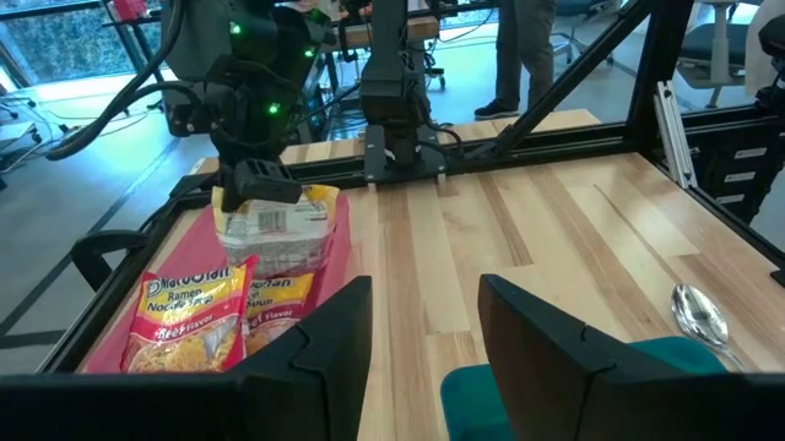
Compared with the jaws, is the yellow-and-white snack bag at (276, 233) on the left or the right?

left

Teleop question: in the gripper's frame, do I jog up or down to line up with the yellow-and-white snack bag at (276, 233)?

down

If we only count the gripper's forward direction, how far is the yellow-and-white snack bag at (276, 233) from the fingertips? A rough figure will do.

roughly 27 cm

